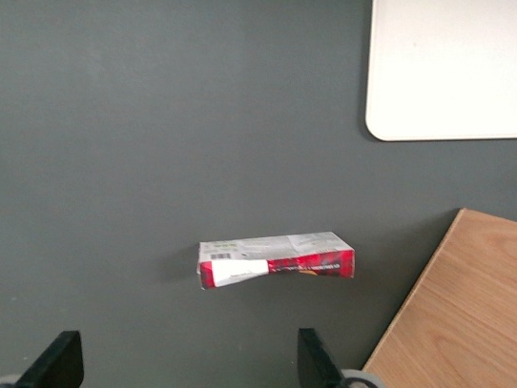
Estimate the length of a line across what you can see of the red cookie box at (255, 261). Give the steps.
Real size ~ 21.3 cm
Edges: (197, 266), (354, 253)
Size in pixels = sqrt((354 - 197)**2 + (266 - 253)**2) = 158 px
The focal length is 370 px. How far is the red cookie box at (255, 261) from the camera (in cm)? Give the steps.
Depth = focal length * real size / size in pixels = 370 * 21.3 / 158 = 49.9 cm
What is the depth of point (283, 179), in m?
0.574
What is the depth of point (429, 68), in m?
0.534
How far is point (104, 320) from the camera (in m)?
0.628
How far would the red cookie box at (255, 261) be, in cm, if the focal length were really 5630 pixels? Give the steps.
Depth = focal length * real size / size in pixels = 5630 * 21.3 / 158 = 759.0 cm
